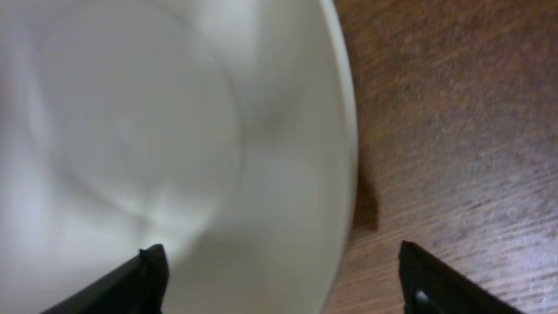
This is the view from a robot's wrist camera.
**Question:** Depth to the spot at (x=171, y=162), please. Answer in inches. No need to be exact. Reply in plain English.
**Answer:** The spot at (x=171, y=162) sits 5 inches from the camera.

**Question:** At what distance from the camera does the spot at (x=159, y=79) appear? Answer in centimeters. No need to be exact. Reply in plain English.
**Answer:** The estimated depth of the spot at (x=159, y=79) from the camera is 12 centimeters.

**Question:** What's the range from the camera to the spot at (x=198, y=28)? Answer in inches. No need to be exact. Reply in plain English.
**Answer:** From the lens, the spot at (x=198, y=28) is about 4 inches away.

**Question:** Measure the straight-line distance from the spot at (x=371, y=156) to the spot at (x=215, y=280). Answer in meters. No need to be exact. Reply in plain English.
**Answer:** Measured in 3D, the distance from the spot at (x=371, y=156) to the spot at (x=215, y=280) is 0.09 meters.

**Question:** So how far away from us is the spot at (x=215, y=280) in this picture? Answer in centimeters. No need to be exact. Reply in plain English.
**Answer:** In camera coordinates, the spot at (x=215, y=280) has a depth of 13 centimeters.

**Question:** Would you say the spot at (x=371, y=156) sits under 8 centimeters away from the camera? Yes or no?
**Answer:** no

